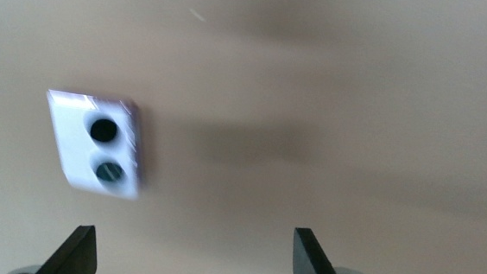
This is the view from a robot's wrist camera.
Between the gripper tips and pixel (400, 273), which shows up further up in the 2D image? In the 2D image, the gripper tips appear further up.
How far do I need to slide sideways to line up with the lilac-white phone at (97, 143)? 9.1 centimeters left, more or less.
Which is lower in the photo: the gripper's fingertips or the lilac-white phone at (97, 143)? In the photo, the gripper's fingertips appear lower than the lilac-white phone at (97, 143).
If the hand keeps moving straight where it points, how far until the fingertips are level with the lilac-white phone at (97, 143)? Something like 12.1 centimeters.
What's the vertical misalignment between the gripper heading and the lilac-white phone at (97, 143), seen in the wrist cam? Moving 2.2 centimeters up aligns it.
